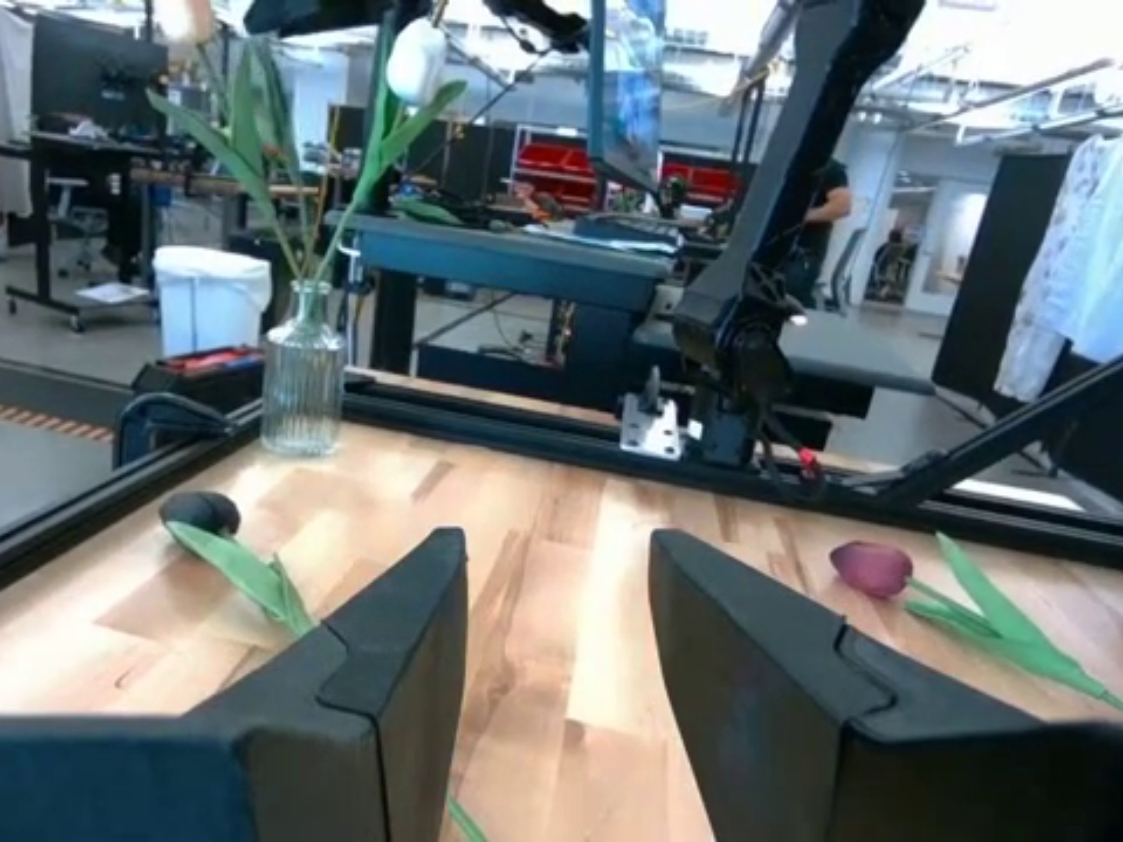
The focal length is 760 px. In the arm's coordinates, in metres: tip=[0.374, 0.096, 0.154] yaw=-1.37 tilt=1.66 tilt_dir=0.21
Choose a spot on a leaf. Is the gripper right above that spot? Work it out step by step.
Leaf: at (1009, 620)
Spot straight below the gripper: below the image
Error right in the image: about 0.301 m
Error up in the image: about 0.281 m
Image right, in the arm's axes = (cos(yaw), sin(yaw)) = (cos(-1.37), sin(-1.37)) = (0.199, -0.980)
Image up, in the arm's axes = (-sin(yaw), cos(yaw)) = (0.980, 0.199)
Move = error right * image right + error up * image up = 0.301 * (0.199, -0.980) + 0.281 * (0.980, 0.199) = (0.335, -0.239) m
New position = tip + move = (0.374, 0.096) + (0.335, -0.239) = (0.709, -0.143) m
Distance to move = sqrt(0.335^2 + (-0.239)^2) = 0.412 m
Lined up (within 0.02 m)? 0.412 >= 0.02, so no
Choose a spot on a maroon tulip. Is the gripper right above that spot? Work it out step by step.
Maroon tulip: at (873, 564)
Spot straight below the gripper: below the image
Error right in the image: about 0.249 m
Error up in the image: about 0.336 m
Image right, in the arm's axes = (cos(yaw), sin(yaw)) = (cos(-1.37), sin(-1.37)) = (0.199, -0.980)
Image up, in the arm's axes = (-sin(yaw), cos(yaw)) = (0.980, 0.199)
Move = error right * image right + error up * image up = 0.249 * (0.199, -0.980) + 0.336 * (0.980, 0.199) = (0.379, -0.177) m
New position = tip + move = (0.374, 0.096) + (0.379, -0.177) = (0.753, -0.081) m
Distance to move = sqrt(0.379^2 + (-0.177)^2) = 0.418 m
Lined up (within 0.02 m)? 0.418 >= 0.02, so no
